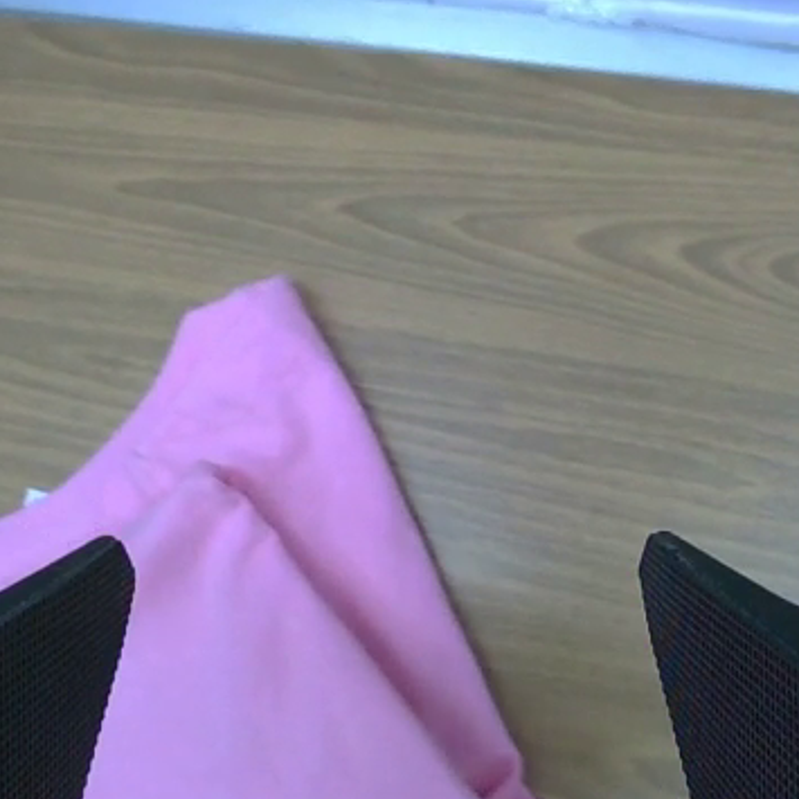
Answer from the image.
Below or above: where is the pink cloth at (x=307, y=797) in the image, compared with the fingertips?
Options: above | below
below
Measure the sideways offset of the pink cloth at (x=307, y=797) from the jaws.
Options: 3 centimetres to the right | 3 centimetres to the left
3 centimetres to the left
